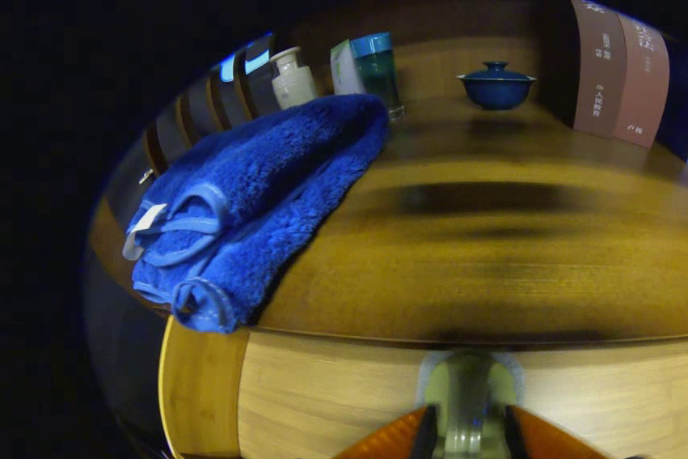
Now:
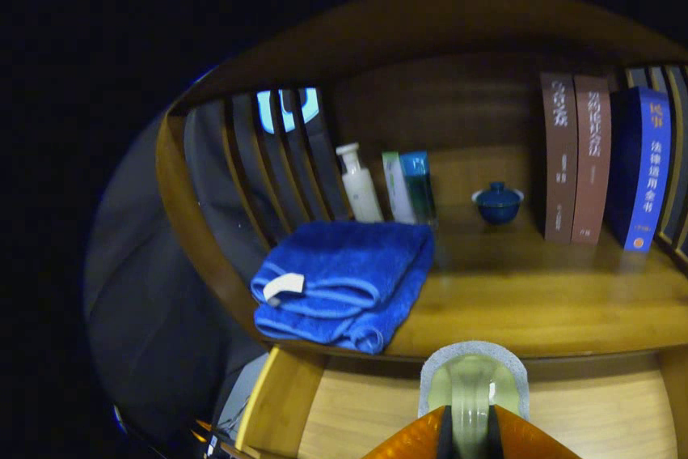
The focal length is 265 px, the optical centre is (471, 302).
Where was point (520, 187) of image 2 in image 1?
[529, 73]
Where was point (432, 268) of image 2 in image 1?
[379, 157]
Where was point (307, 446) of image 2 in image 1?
[246, 442]
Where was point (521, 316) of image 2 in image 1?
[557, 238]
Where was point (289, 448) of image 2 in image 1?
[226, 446]
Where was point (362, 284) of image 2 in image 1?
[212, 190]
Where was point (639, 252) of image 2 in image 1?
out of view
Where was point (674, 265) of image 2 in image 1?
out of view
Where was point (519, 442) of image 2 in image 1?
on the gripper
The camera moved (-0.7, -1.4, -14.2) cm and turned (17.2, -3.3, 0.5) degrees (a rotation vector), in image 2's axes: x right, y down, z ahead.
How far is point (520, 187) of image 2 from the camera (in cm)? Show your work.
In image 1: (529, 73)
Lens distortion: too large to triangulate
Depth by eye ≈ 42.3 cm
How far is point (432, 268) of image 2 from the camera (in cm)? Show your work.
In image 1: (379, 157)
Lens distortion: too large to triangulate
Depth by eye ≈ 31.4 cm
